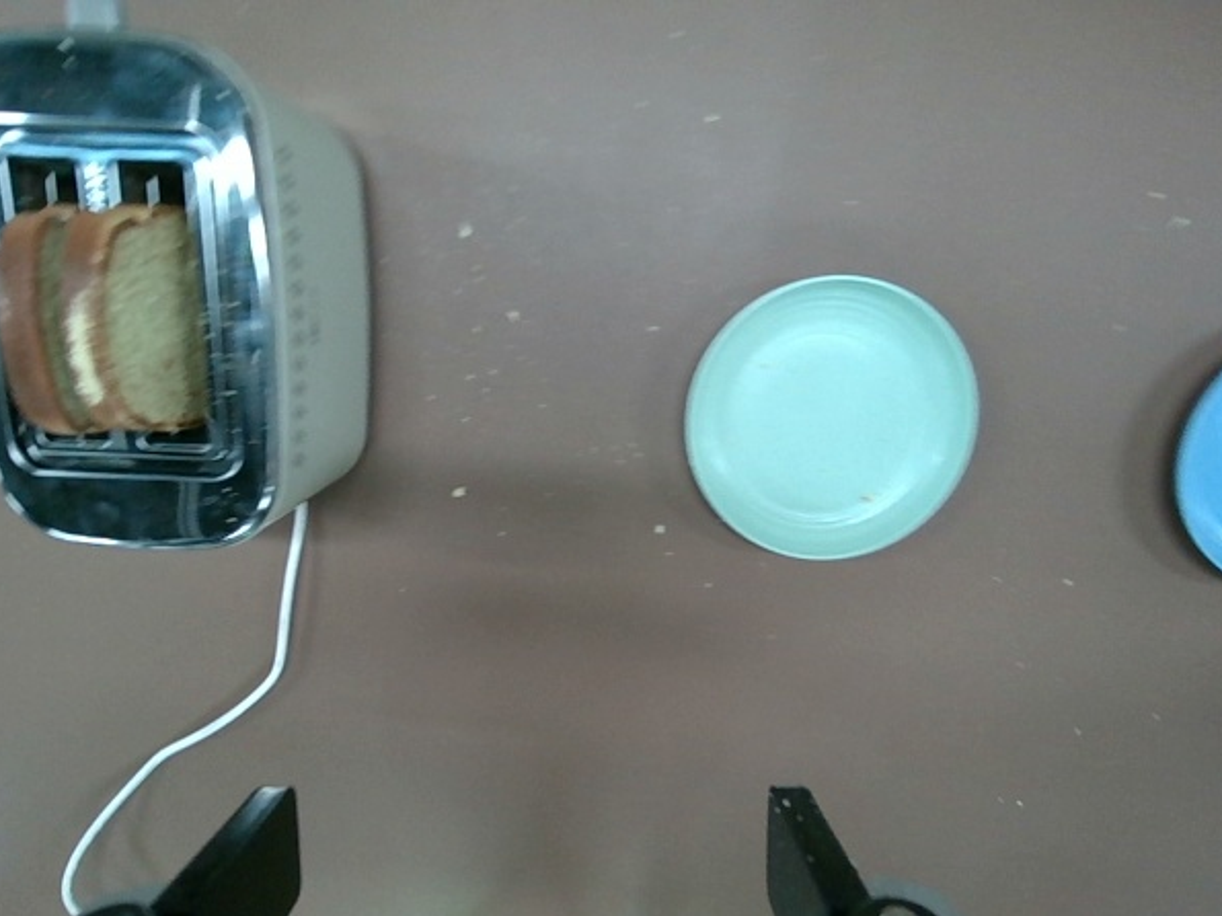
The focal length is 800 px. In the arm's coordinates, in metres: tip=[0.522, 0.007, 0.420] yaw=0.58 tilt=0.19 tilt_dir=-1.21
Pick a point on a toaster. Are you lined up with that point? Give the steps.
Toaster: pixel (321, 290)
Spot straight below the gripper: (595, 425)
Gap right in the picture ≈ -0.150 m
Gap up in the picture ≈ 0.101 m
Picture right, in the arm's axes = (cos(yaw), sin(yaw)) = (cos(0.58), sin(0.58)) = (0.836, 0.548)
Picture up, in the arm's axes = (-sin(yaw), cos(yaw)) = (-0.548, 0.836)
Move = gap right × picture right + gap up × picture up = -0.150 × (0.836, 0.548) + 0.101 × (-0.548, 0.836) = (-0.181, 0.002) m
Target = tip + move = (0.522, 0.007) + (-0.181, 0.002) = (0.341, 0.009) m
Length of the move = √((-0.181)² + 0.002²) = 0.181 m
Lined up (within 0.02 m)? 0.181 ≥ 0.02, so no
